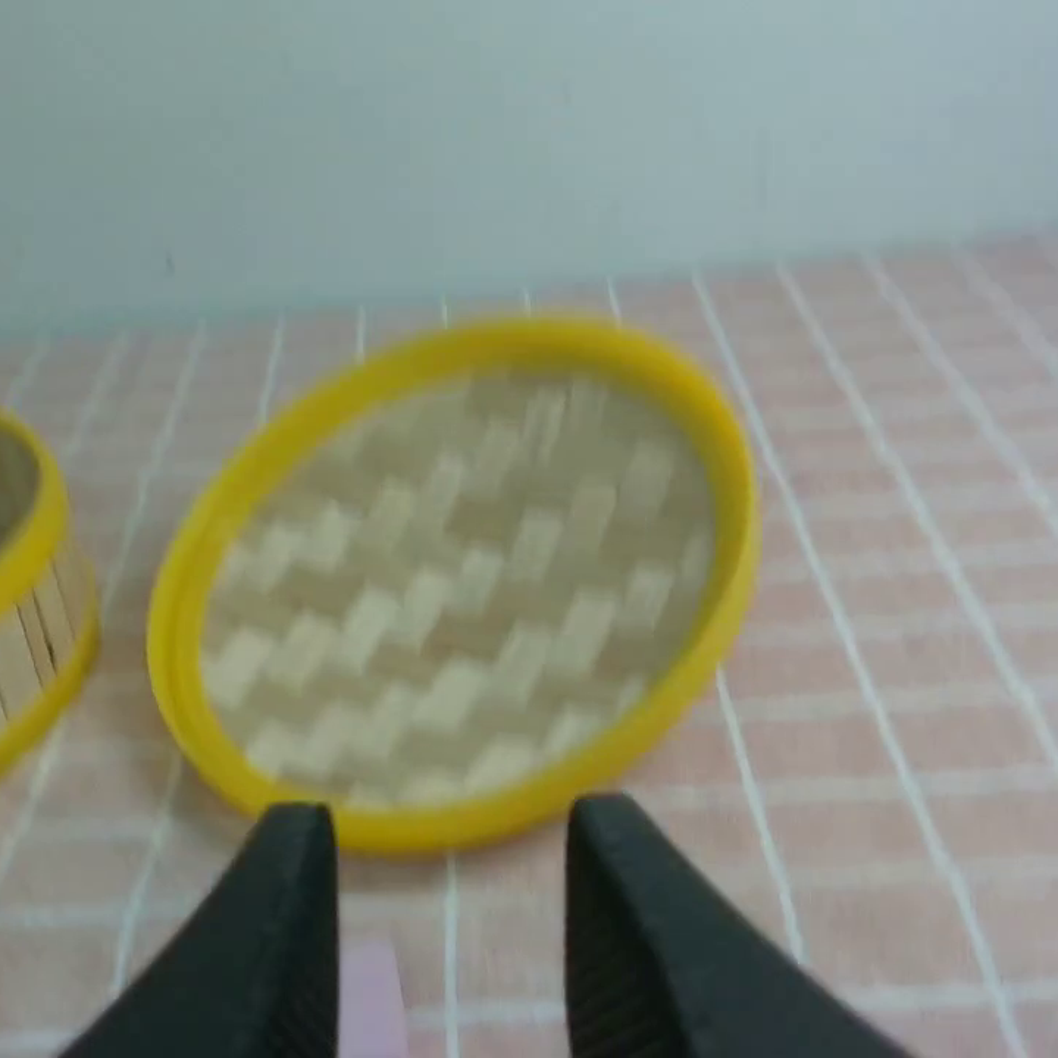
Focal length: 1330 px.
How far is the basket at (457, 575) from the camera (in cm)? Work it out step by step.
Real size ≈ 22.4 cm
Edge pixels: (192, 762), (729, 409)
Apparent size = sqrt((729 - 192)^2 + (762 - 409)^2) = 643 px
Distance from the camera = focal length * real size / apparent size = 1330 * 22.4 / 643 = 46.3 cm
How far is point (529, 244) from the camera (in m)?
0.78
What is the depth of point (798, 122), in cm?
74.3
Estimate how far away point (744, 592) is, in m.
0.43
